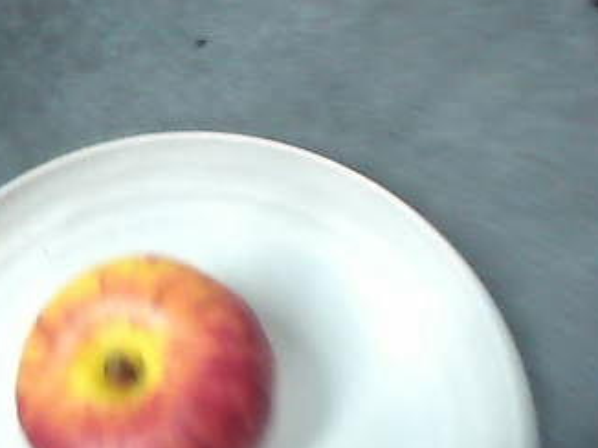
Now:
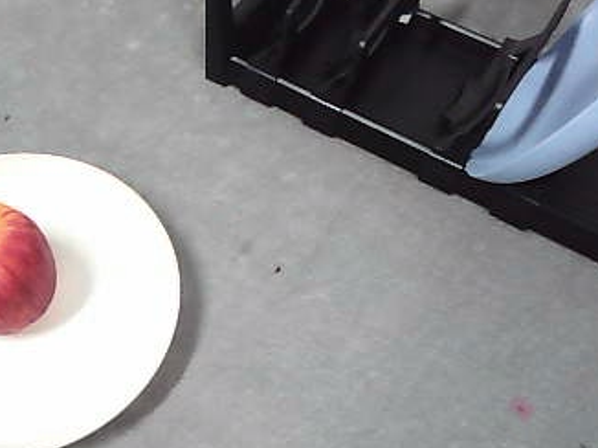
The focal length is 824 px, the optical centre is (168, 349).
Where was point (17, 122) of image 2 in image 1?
[218, 52]
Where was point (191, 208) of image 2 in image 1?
[537, 273]
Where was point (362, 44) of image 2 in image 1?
out of view
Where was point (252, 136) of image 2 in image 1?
out of view
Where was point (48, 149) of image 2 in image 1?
[269, 115]
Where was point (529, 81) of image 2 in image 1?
out of view
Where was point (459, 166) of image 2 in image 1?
out of view
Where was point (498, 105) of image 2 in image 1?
out of view
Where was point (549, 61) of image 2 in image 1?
out of view
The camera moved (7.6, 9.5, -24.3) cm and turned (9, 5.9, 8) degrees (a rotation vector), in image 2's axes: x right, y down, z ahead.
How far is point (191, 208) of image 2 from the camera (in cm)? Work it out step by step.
In image 1: (537, 273)
Lens distortion: small
With the camera's turn undone = (537, 273) rotated by (-9, -5.9, -8) degrees = (433, 360)
Shift in x = 433 - 191 = 242 px
Pixels from centre = 433 - 168 = 265 px
Depth = (focal length * move right - pixels from centre * move ahead) / shift = (824 * 7.6 - 265 * (-24.3)) / 242 = (6262.4 - (-6439.5)) / 242 = 12701.9 / 242 = 52.5 cm
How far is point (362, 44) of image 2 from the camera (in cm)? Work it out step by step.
In image 1: out of view, so can't triangulate
Estimated depth: about 48.8 cm
